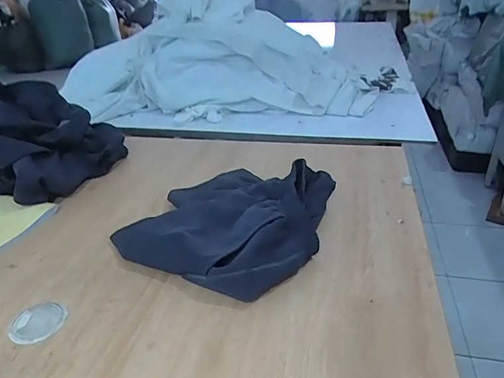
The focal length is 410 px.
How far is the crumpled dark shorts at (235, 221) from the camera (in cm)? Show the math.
Edges: (110, 239), (334, 182)
Real span: about 37.8 cm
Span in pixels = sqrt((334 - 110)^2 + (239 - 182)^2) = 231 px
Depth = focal length * real span / span in pixels = 410 * 37.8 / 231 = 67.1 cm
